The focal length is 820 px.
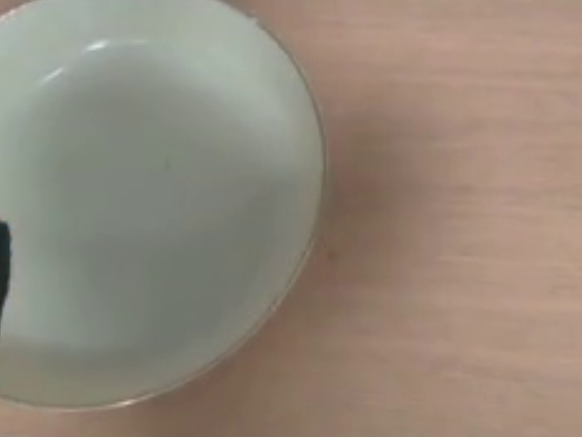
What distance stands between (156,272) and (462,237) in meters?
0.088

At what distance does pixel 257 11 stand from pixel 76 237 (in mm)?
94

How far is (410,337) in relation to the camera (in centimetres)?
22.4

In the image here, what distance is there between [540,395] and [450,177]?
6.7 cm

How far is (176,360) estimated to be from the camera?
0.224m

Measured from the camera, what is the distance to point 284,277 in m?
0.229

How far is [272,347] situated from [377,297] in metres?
0.032

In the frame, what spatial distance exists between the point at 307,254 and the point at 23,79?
11.3cm

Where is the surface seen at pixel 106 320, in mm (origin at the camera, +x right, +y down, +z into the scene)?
(-53, 29, 233)

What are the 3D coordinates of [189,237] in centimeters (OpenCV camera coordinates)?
(-3.0, 0.6, 24.1)

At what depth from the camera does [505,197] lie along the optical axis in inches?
9.38

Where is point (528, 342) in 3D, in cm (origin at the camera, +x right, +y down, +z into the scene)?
(6.3, 3.3, 22.1)

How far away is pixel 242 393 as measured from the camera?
0.223 meters

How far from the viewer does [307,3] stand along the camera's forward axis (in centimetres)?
27.2

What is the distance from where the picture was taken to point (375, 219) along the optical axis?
0.239 m

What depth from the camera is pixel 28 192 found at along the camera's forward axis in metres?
0.252

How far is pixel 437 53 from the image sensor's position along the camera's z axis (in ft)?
0.854

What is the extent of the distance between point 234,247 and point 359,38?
80 millimetres
